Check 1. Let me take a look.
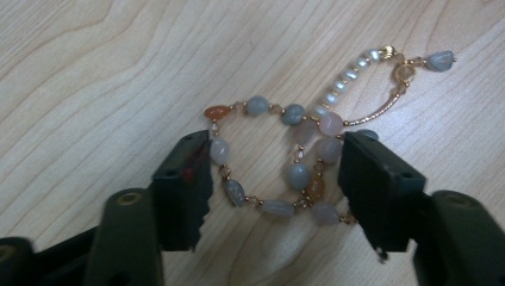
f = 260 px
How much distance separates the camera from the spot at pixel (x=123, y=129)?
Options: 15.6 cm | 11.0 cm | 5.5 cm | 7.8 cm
11.0 cm

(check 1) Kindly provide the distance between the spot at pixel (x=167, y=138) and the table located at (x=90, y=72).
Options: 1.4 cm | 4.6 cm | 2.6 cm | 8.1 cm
4.6 cm

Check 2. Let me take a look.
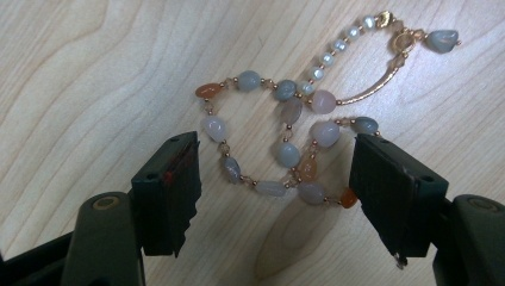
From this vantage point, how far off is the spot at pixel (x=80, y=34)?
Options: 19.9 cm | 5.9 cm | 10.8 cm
10.8 cm

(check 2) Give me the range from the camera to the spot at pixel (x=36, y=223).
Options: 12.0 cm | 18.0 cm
12.0 cm

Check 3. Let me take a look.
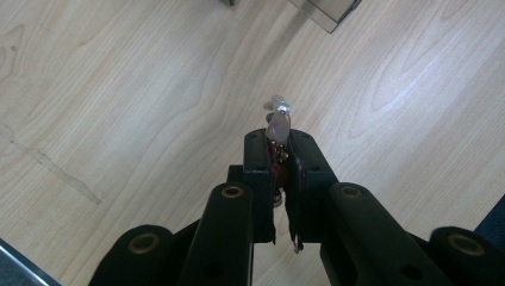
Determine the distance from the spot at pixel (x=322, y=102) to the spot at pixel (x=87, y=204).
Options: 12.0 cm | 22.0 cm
22.0 cm

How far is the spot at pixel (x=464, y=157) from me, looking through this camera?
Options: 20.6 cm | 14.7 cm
20.6 cm

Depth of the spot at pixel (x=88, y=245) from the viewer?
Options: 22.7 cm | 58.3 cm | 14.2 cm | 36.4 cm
22.7 cm

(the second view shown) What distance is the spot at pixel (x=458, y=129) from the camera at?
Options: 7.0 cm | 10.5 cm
10.5 cm

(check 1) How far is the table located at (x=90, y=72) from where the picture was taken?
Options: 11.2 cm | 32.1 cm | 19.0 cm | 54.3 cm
11.2 cm

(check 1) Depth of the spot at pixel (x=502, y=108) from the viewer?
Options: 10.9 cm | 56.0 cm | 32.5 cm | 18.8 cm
10.9 cm

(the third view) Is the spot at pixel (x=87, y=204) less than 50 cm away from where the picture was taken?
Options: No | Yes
Yes

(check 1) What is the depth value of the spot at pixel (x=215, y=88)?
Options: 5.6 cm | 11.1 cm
11.1 cm

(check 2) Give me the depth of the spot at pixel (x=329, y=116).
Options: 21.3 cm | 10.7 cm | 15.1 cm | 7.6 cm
10.7 cm

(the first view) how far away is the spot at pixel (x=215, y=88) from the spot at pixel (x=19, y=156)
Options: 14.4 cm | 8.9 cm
8.9 cm

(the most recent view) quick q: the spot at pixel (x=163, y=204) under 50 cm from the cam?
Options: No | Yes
Yes

